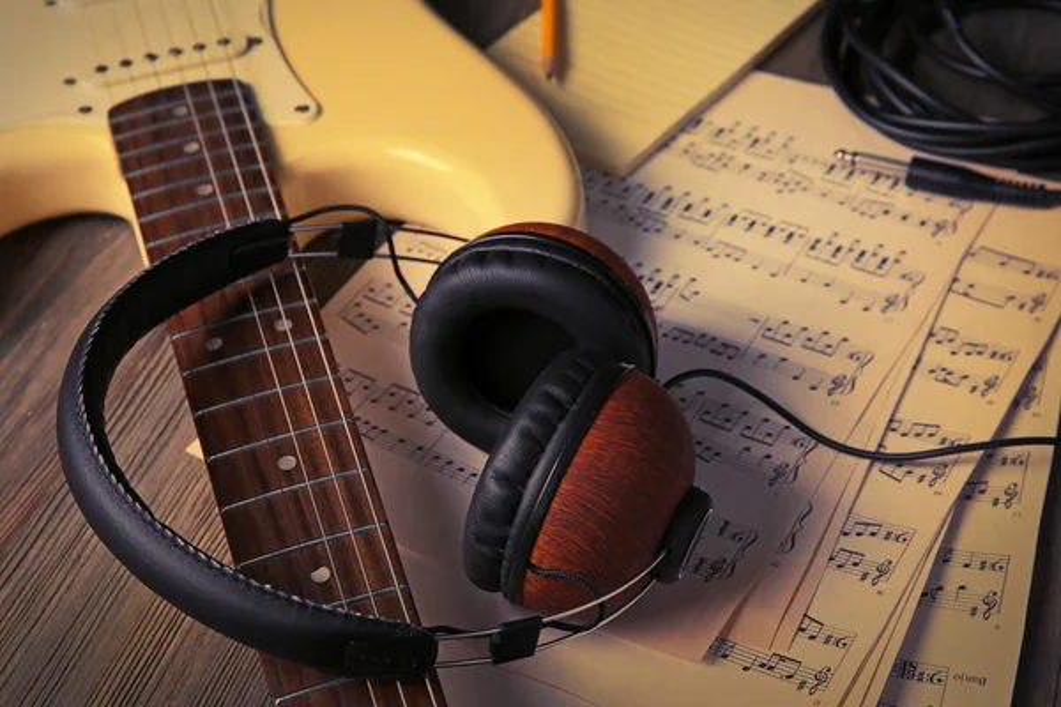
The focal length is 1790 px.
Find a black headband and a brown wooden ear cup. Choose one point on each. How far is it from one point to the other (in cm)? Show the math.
Black headband: at (221, 580), depth ≈ 52.6 cm
Brown wooden ear cup: at (579, 485), depth ≈ 53.3 cm
Offset across the image ≈ 10.9 cm
Depth offset = 53.3 − 52.6 = 0.7 cm
Total distance = √(offset across the image² + depth offset²) = √(10.9² + 0.7²) = 10.9 cm
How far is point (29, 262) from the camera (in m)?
0.718
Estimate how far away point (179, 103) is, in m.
0.734
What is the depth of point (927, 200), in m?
0.745
